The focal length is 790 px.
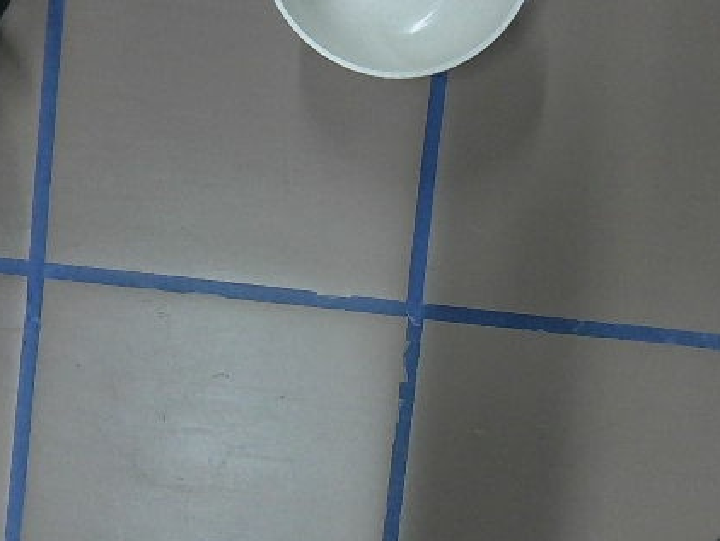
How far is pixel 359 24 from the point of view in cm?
47.9

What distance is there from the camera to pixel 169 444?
51.2 cm

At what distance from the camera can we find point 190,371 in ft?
1.67

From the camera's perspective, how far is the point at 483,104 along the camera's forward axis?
493 millimetres

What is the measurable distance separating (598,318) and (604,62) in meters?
0.16

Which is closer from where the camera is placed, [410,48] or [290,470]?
[410,48]

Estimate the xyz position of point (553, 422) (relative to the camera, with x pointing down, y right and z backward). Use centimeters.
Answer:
(9.8, 12.4, -50.2)

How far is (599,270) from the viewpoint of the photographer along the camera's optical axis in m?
0.49

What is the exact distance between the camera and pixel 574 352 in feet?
1.64

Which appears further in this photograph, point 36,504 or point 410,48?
point 36,504

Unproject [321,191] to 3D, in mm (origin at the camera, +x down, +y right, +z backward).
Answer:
(-49, -24, -500)

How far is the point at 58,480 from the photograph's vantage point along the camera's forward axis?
0.52 meters

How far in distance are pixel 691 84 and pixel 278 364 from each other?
315mm

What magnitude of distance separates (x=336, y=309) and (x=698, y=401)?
239 mm

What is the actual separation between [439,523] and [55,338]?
27.1 cm

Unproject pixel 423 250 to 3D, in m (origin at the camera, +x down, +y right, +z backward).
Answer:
(-0.013, 0.041, -0.499)

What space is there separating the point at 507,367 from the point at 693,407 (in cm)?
12.3

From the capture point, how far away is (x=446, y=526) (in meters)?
0.51

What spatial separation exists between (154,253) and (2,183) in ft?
0.34

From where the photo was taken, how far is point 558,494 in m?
0.50
